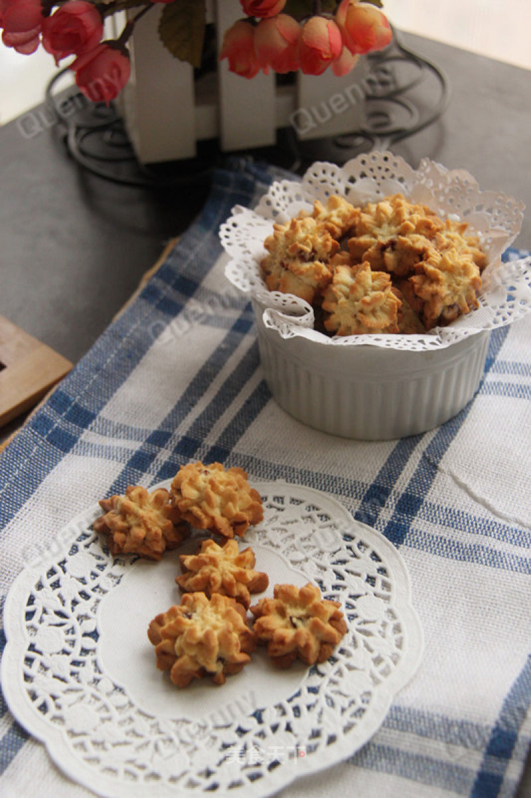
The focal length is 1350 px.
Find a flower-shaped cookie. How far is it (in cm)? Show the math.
Location: (202, 638)
Edge pixels: (154, 646), (251, 631)
Size in the image = sqrt((251 - 154)**2 + (646 - 631)**2) = 98 px
Actual size ~ 4.1 cm
Distance = focal length * actual size / size in the image = 1350 * 4.1 / 98 = 56.5 cm
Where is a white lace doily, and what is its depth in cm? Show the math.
Location: (375, 187)
Edge pixels: (219, 235), (530, 259)
Size in the image = sqrt((530 - 219)**2 + (259 - 235)**2) = 312 px
Actual size ~ 15.5 cm
Distance = focal length * actual size / size in the image = 1350 * 15.5 / 312 = 67.1 cm
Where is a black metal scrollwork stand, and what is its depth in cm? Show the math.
Location: (377, 129)
Edge pixels: (68, 148), (447, 98)
Size in the image = sqrt((447 - 68)**2 + (148 - 98)**2) = 382 px
Actual size ~ 24.9 cm
Distance = focal length * actual size / size in the image = 1350 * 24.9 / 382 = 88.0 cm
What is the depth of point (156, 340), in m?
0.73
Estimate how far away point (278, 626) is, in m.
0.57
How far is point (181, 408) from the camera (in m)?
0.69
